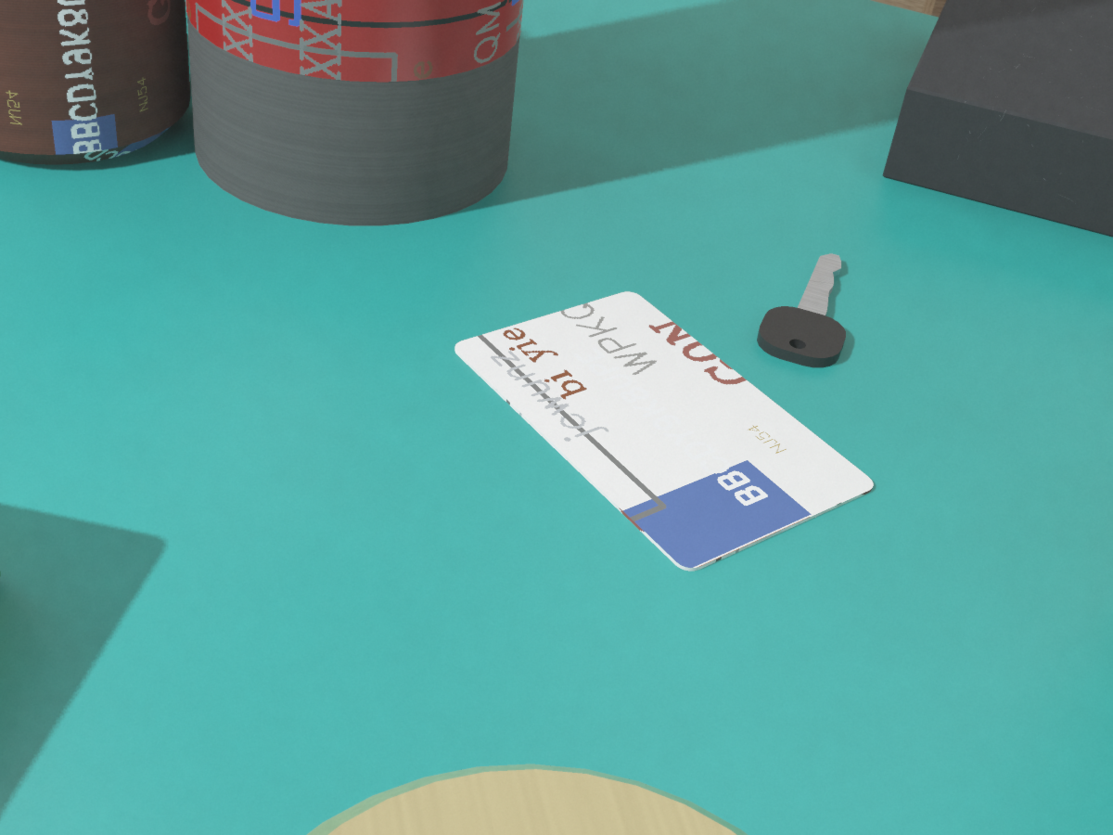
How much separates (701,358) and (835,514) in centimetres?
5.7

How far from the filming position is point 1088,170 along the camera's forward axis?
15.28 inches

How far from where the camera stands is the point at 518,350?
0.317 meters

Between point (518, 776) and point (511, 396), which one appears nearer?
point (518, 776)

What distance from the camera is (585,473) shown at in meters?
0.284

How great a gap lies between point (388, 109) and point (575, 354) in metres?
0.079

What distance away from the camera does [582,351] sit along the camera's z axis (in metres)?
0.320

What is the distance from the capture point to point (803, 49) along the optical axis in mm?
487

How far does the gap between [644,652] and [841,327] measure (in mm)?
123

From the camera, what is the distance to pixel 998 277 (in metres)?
0.370

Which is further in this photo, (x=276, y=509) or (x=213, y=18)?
(x=213, y=18)

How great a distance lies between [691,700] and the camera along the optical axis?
0.239 meters

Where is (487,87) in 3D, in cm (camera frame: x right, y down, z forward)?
(-1.8, -8.5, 35.3)

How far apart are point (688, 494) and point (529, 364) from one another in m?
0.053

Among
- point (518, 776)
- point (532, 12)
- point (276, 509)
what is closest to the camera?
point (518, 776)

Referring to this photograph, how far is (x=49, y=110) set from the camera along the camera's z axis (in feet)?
1.144

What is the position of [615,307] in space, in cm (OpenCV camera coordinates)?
(1.4, -2.7, 33.6)
